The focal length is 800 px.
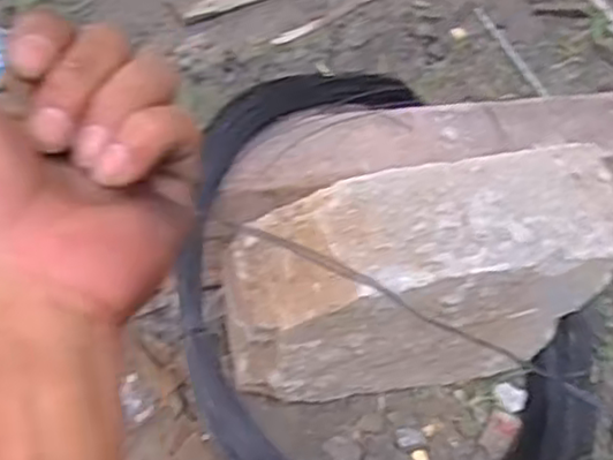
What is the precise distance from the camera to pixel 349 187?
58.5cm

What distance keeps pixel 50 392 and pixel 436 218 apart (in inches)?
15.69

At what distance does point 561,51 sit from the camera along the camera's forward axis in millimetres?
999

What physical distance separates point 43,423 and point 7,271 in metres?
0.040

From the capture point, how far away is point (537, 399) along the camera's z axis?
0.704 meters

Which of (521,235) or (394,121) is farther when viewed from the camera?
(394,121)

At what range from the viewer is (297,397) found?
0.660m

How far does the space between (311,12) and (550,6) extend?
312 mm

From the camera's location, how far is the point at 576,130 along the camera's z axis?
70.1cm

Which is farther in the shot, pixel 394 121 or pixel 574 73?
pixel 574 73

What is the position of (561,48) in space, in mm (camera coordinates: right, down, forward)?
(320, -227, 1001)

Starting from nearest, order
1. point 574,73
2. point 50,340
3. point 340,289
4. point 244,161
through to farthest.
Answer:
1. point 50,340
2. point 340,289
3. point 244,161
4. point 574,73

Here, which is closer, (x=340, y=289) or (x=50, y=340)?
(x=50, y=340)

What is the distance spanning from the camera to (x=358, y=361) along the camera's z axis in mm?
621

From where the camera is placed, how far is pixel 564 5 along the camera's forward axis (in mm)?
1041

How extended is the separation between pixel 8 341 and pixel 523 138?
1.846ft

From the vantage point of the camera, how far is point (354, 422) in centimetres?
68.9

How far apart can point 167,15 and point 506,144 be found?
527 millimetres

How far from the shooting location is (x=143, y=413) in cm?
67.9

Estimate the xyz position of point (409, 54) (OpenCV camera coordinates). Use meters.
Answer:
(0.127, -0.215, 0.974)

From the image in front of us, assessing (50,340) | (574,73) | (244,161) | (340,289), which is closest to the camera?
(50,340)

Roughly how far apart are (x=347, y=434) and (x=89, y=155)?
48.8cm

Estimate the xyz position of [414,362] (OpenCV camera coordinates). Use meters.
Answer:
(0.087, 0.107, 0.648)
